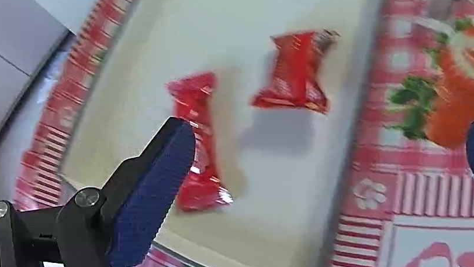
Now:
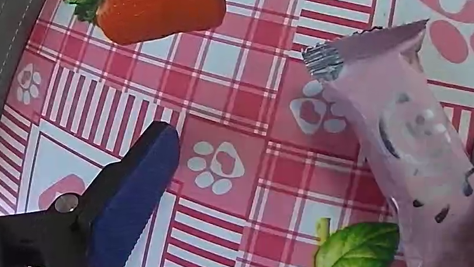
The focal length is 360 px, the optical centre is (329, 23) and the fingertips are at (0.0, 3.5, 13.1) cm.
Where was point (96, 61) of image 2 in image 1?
[436, 163]
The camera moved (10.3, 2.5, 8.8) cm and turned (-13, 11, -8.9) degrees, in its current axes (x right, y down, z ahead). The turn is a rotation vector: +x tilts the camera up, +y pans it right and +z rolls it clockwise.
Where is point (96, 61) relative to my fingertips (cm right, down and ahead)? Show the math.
In image 1: (436, 163)
Lens distortion: too large to triangulate
Depth: about 11.8 cm
Right of the camera: about -9.1 cm
Down from the camera: about 1.5 cm
Offset = (right, down, depth) - fingertips = (-9.1, 1.5, 11.8) - (0.0, 3.5, 13.1) = (-9.1, -2.0, -1.3) cm
Would closing now pinch that exact spot? no
